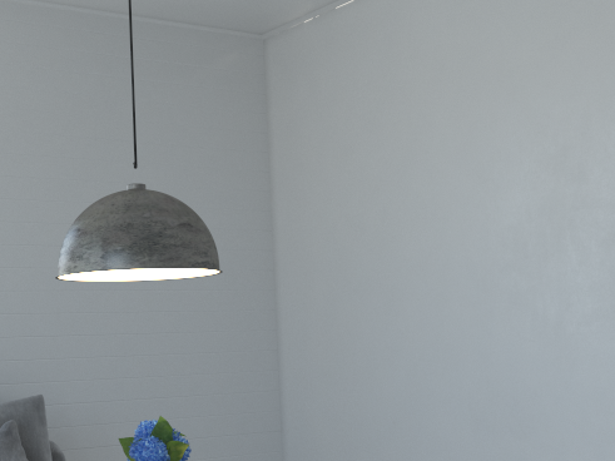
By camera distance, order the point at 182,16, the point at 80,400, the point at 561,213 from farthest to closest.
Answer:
the point at 182,16, the point at 80,400, the point at 561,213

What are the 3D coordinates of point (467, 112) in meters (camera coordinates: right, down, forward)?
(0.95, -0.70, 6.78)

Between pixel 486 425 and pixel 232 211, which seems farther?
pixel 232 211

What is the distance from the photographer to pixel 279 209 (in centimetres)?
822

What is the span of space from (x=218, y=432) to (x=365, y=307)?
1410 millimetres

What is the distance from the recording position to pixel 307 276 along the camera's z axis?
7.94 metres

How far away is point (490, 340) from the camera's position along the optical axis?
6.58m

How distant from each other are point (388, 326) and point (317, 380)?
2.75ft

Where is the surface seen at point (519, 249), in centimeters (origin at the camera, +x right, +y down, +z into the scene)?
(119, 11, 643)

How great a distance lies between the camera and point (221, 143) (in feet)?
26.6

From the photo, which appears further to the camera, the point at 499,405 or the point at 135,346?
the point at 135,346

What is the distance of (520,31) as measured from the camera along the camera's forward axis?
6.48 meters

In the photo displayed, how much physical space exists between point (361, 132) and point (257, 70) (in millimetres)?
1255

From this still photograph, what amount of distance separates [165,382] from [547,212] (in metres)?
2.88

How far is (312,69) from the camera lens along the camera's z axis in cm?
797

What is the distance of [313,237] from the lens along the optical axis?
7898mm

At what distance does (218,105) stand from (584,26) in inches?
115

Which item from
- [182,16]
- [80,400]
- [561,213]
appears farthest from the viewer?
[182,16]

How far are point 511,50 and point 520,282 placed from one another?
1327 millimetres

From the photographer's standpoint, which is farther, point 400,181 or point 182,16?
point 182,16

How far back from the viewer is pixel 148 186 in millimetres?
7680

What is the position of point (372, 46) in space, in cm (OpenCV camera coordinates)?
(42, -121, 747)

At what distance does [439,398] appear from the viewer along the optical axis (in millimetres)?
6884
